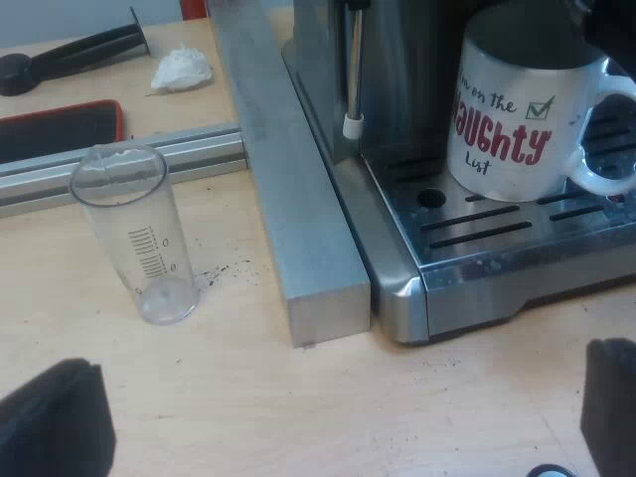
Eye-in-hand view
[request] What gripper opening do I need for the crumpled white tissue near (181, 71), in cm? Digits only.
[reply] 5.2
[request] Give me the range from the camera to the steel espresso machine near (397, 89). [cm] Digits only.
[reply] 38.7
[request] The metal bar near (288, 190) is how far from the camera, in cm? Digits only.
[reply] 40.6
